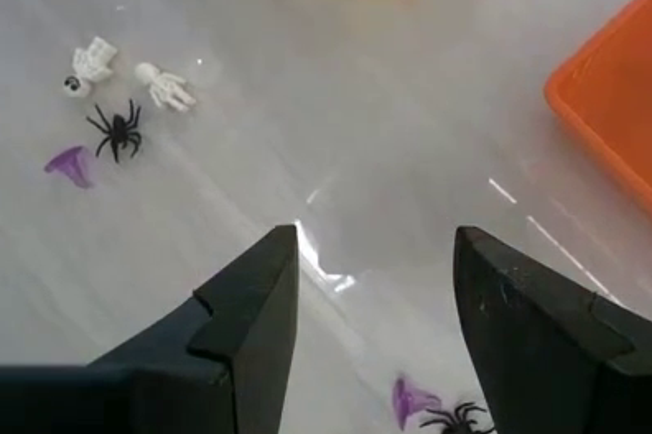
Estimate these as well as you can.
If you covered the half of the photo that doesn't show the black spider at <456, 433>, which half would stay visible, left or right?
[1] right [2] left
[1]
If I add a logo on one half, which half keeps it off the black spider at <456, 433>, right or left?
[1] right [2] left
[2]
